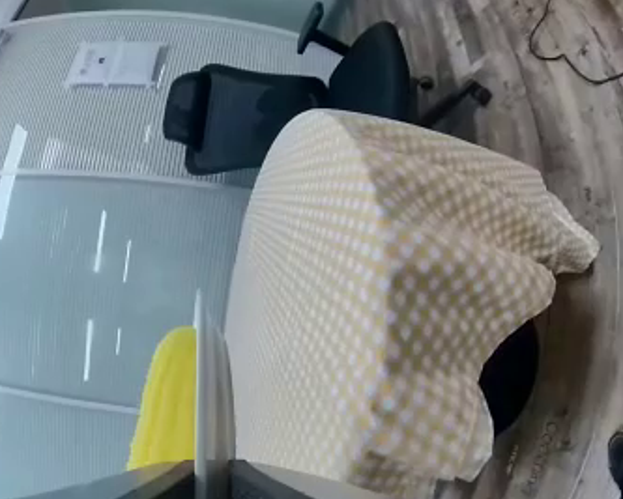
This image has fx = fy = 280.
Q: Farther one, pixel (176, 247) or the table near (378, 313)?
A: pixel (176, 247)
Q: Tell me the distance from the camera to pixel (365, 141). I need it in mm. Digits only.
A: 344
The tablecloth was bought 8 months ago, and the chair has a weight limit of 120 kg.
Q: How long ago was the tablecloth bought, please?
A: 8 months ago
Q: Length of the straight line joining pixel (302, 399) and pixel (358, 380)? I need it in mm. Digits only.
A: 119
Q: How far are pixel (128, 187) and the table near (378, 313) from each other? I need it in mm. Digits only.
A: 1242
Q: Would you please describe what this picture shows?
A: A sideways view of an office shows a table draped in a yellow-and-white checked cloth, with something white and yellow at its edge, a black chair, a wood-look floor and translucent panels.
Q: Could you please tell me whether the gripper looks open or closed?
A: It looks closed
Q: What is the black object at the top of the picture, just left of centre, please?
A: An office chair
